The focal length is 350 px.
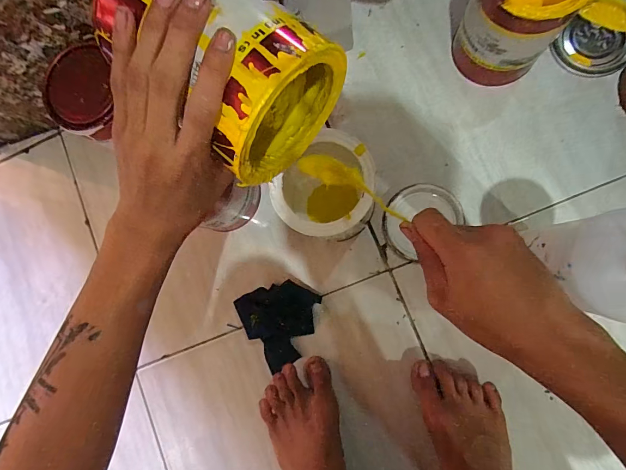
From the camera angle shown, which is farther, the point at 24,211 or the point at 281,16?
the point at 24,211

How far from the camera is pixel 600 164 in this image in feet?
1.458

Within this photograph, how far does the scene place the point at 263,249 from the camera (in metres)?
0.504

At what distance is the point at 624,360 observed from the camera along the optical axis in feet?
0.727

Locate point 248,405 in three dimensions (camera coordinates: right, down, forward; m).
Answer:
(-0.092, 0.242, 0.497)

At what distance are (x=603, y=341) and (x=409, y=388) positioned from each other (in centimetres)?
27.8

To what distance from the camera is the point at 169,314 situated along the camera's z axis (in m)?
0.520

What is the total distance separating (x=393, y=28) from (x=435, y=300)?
413 millimetres

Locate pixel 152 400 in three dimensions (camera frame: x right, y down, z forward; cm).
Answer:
(-23.2, 23.9, 50.7)

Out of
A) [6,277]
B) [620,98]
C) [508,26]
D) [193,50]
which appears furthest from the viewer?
[6,277]

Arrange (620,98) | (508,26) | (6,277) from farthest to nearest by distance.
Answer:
1. (6,277)
2. (620,98)
3. (508,26)

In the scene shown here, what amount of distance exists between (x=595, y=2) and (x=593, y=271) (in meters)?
0.407

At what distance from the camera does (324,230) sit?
1.179 feet

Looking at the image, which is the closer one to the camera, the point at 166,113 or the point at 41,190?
the point at 166,113

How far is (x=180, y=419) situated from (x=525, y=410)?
1.527 feet

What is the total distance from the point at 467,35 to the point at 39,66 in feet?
1.707

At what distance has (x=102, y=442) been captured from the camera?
27.2cm

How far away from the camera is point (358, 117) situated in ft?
1.621

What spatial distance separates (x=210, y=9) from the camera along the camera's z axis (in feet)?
0.655

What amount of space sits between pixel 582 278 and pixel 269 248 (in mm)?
358

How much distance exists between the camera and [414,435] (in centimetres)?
45.3

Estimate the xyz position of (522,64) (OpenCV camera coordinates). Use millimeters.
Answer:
(249, -203, 416)

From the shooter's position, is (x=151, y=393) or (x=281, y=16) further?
(x=151, y=393)
